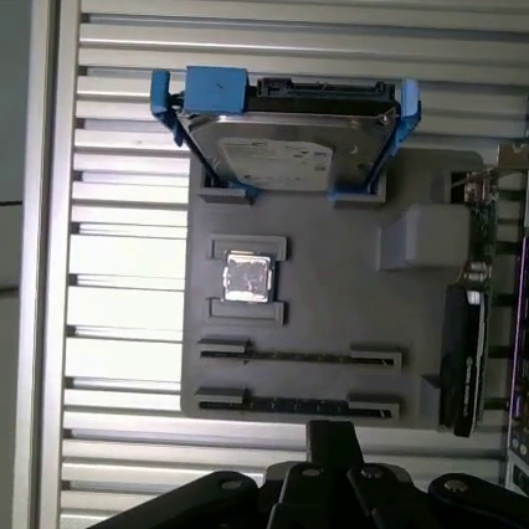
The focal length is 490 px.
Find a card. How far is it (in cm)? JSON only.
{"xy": [462, 355], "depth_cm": 29.1}
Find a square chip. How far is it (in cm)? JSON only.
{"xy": [246, 281], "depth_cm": 35.0}
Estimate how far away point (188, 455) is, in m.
0.373
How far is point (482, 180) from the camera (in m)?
0.284
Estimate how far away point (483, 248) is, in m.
0.292
